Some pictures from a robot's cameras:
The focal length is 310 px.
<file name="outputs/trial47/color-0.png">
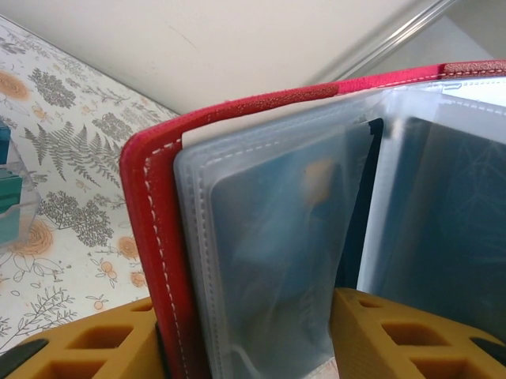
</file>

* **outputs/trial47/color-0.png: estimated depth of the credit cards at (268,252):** 74 mm.
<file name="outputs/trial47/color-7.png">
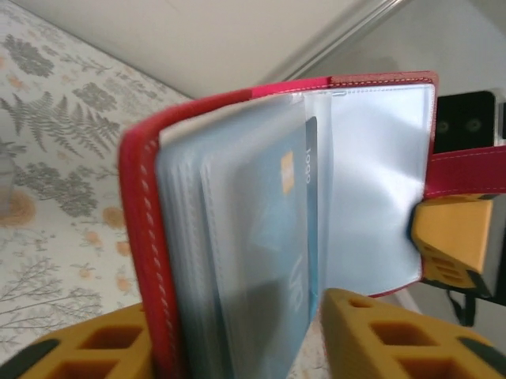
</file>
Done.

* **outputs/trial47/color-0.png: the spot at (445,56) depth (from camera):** 846 mm.
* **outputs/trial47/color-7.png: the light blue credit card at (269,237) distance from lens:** 77 mm.
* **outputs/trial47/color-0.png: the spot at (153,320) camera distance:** 72 mm.
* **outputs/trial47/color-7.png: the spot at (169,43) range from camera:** 663 mm.
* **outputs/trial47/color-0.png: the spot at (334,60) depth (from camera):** 855 mm.
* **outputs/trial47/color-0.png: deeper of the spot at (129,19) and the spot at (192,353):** The spot at (129,19).
